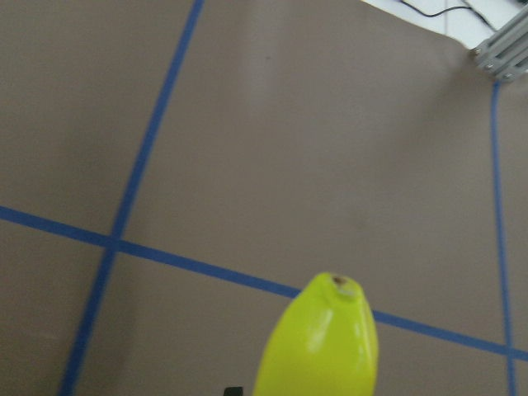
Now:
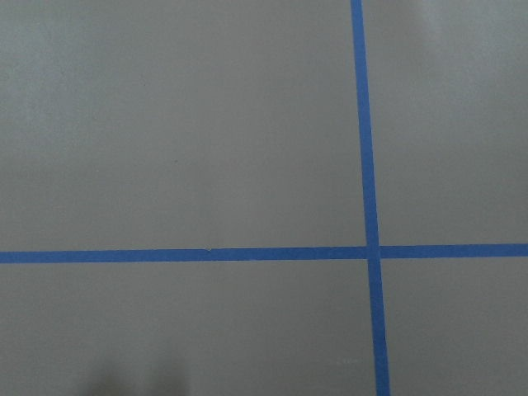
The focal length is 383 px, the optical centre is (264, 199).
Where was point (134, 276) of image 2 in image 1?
out of view
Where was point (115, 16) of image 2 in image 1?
out of view
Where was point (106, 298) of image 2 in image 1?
out of view
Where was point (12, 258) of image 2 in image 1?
out of view
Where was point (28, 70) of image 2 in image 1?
out of view
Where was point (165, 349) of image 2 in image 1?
out of view
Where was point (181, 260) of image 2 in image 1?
out of view
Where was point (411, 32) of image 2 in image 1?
[261, 81]
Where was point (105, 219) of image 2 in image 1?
out of view
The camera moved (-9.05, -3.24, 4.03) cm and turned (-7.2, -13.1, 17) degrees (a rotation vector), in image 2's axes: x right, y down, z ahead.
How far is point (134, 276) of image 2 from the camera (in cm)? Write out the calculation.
In image 1: out of view, so can't triangulate
Depth by eye ≈ 31.8 cm
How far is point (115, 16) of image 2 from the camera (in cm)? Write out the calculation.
In image 1: out of view, so can't triangulate
Depth by eye ≈ 37.3 cm
